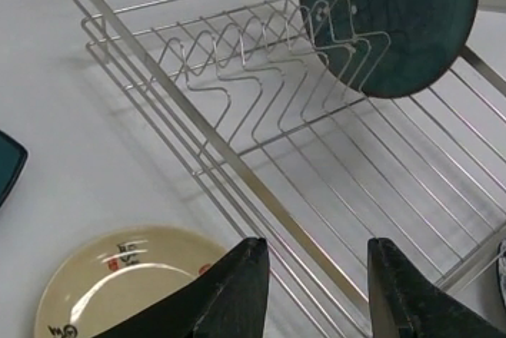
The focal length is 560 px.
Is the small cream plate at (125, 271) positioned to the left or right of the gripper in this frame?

The answer is left.

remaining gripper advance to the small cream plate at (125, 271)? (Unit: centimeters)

Approx. 13.1 cm.

